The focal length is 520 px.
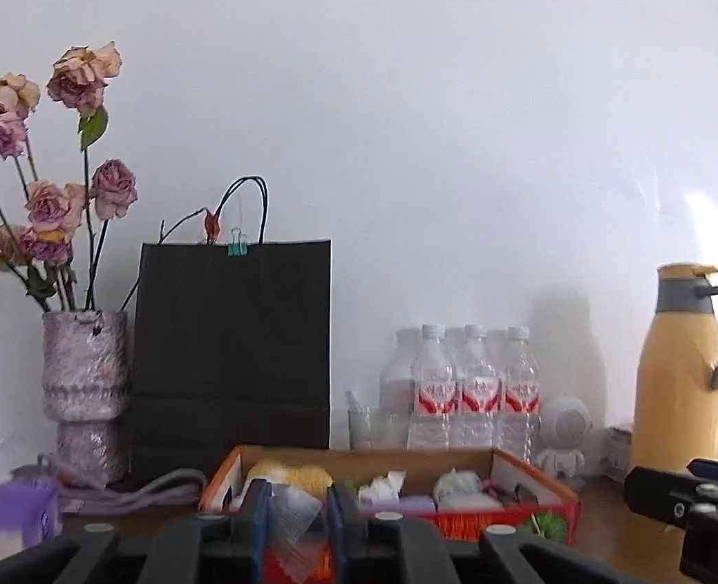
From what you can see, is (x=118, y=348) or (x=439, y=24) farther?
(x=439, y=24)

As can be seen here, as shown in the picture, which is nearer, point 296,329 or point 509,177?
point 296,329

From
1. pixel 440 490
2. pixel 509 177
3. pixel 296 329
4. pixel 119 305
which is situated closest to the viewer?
pixel 440 490

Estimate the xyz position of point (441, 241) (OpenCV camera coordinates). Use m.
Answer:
(0.122, -0.076, 0.757)

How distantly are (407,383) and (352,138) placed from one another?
37.0 cm

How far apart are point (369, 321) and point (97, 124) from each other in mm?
449

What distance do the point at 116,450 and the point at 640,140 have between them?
3.210 ft

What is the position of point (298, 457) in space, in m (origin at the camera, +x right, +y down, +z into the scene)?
(-0.070, 0.195, 0.588)

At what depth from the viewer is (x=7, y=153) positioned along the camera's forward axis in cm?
50.0

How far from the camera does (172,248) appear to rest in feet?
2.080

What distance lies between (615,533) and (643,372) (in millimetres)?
224

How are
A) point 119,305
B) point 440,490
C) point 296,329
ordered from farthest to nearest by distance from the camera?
point 119,305
point 296,329
point 440,490

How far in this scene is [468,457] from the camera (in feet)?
2.008

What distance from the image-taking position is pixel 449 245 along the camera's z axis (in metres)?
0.757

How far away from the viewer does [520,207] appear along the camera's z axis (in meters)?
0.770

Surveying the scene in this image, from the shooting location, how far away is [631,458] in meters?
0.604

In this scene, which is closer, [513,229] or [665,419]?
[665,419]

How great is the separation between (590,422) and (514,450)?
0.123m

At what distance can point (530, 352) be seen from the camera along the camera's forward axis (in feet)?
2.467

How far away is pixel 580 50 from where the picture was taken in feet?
2.634

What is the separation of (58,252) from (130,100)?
33.4 centimetres

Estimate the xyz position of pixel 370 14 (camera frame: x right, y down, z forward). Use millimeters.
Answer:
(30, -470, 783)

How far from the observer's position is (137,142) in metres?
0.741
